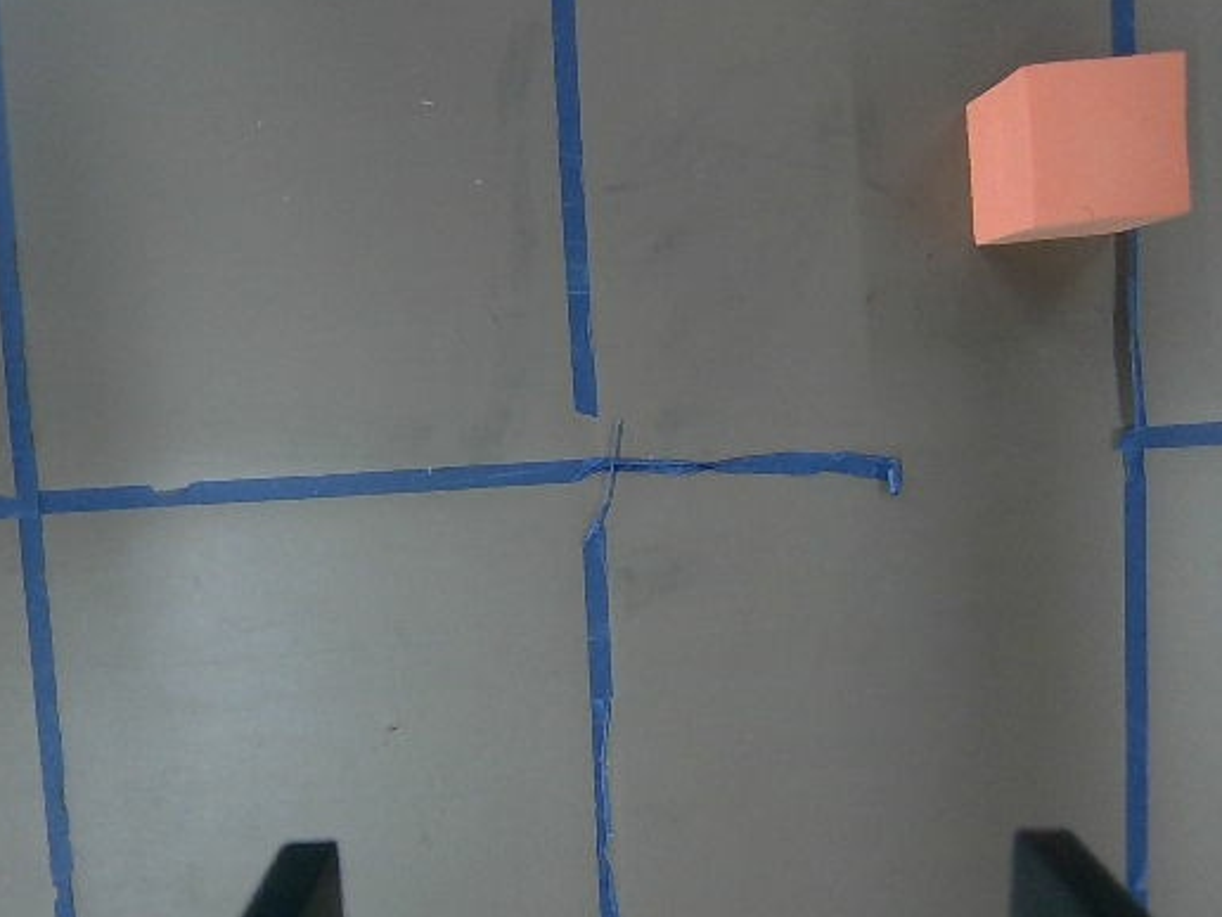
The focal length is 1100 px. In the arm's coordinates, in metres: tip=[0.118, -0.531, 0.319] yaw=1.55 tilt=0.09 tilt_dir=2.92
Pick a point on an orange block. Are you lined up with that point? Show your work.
Orange block: pixel (1081, 148)
Going straight down, the gripper lands at: (609, 586)
Offset right in the picture ≈ 0.179 m
Offset up in the picture ≈ 0.169 m
Picture right, in the arm's axes = (cos(yaw), sin(yaw)) = (cos(1.55), sin(1.55)) = (0.021, 1.000)
Picture up, in the arm's axes = (-sin(yaw), cos(yaw)) = (-1.000, 0.021)
Move = offset right · picture right + offset up · picture up = 0.179 · (0.021, 1.000) + 0.169 · (-1.000, 0.021) = (-0.165, 0.183) m
New position = tip + move = (0.118, -0.531) + (-0.165, 0.183) = (-0.047, -0.348) m
Length of the move = √((-0.165)² + 0.183²) = 0.246 m
Lined up (within 0.02 m)? 0.246 ≥ 0.02, so no
